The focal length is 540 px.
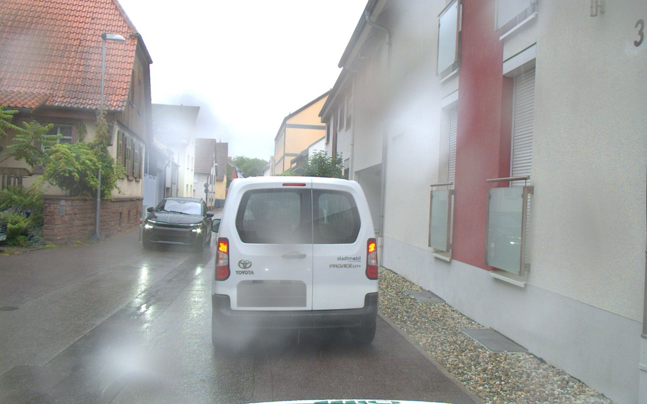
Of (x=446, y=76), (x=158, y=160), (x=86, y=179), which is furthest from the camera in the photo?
(x=158, y=160)

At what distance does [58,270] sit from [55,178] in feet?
18.6

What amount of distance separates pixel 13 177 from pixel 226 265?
1463cm

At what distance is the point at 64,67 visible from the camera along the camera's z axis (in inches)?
772

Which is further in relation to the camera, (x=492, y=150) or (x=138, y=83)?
(x=138, y=83)

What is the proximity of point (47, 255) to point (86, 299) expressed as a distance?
6125 mm

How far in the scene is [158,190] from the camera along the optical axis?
40.2 m

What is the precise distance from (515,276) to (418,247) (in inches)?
173

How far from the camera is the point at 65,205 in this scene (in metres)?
15.5

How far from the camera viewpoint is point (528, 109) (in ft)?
21.7

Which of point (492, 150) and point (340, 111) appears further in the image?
point (340, 111)

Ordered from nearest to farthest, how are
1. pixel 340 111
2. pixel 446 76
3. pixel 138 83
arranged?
pixel 446 76, pixel 138 83, pixel 340 111

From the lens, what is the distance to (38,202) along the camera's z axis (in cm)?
1619

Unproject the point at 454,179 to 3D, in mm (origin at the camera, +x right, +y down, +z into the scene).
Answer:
(2129, -304, 9225)

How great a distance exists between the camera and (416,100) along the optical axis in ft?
37.2

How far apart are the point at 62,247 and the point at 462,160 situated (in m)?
11.9

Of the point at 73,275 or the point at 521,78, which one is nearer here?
the point at 521,78

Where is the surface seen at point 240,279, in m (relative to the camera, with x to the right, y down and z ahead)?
(-0.88, 0.76, 5.38)

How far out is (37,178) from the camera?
1834 cm

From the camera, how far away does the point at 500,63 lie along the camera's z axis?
7.04 m

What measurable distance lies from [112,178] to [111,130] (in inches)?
61.8

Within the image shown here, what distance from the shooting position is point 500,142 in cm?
700

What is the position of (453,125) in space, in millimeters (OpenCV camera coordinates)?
(2152, -1206, 9421)
